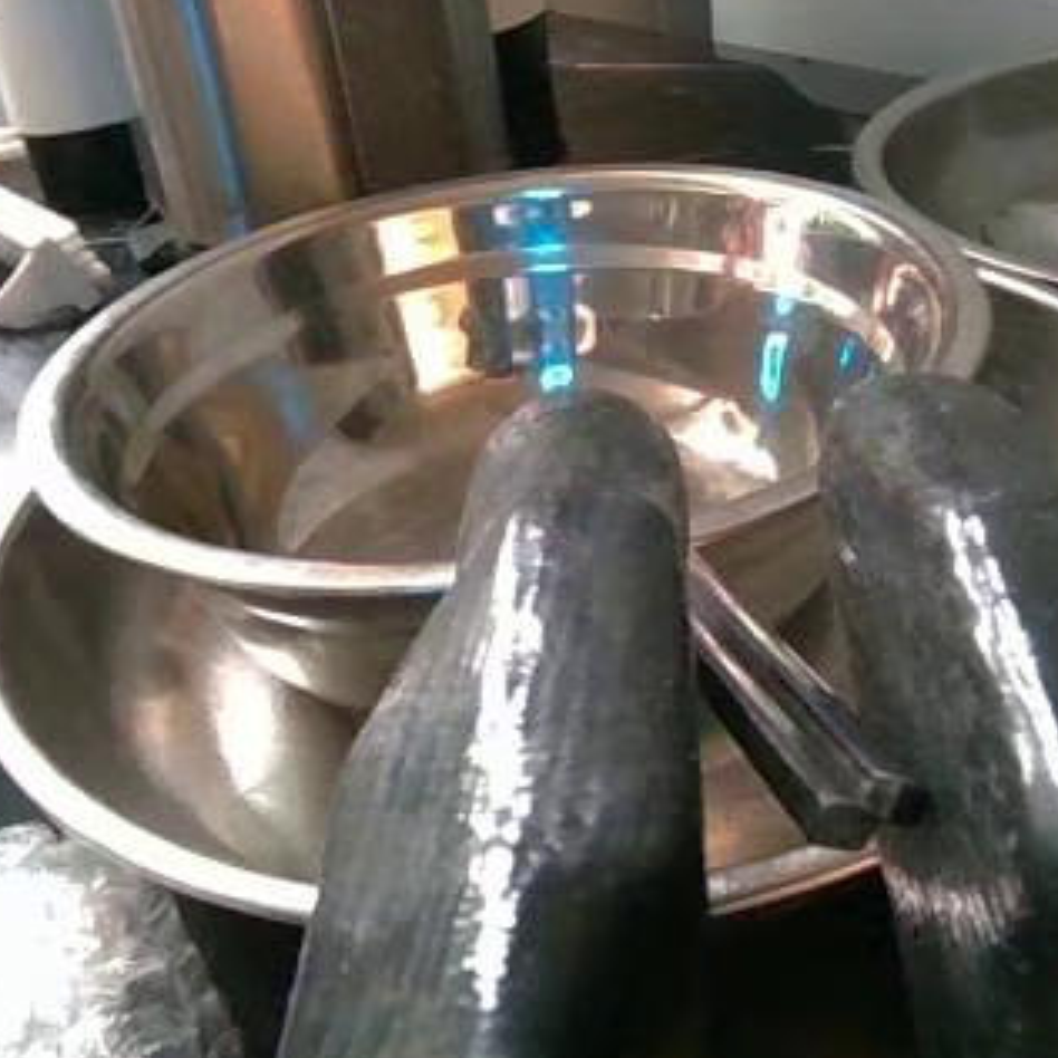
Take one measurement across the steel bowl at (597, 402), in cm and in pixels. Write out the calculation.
True size ≈ 12.5 cm
Endpoints: (60, 520), (986, 318)
Size in the image = √((986 − 60)² + (520 − 318)²) = 948 px
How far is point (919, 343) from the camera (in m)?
0.19
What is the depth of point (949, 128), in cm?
33.2
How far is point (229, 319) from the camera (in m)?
0.22
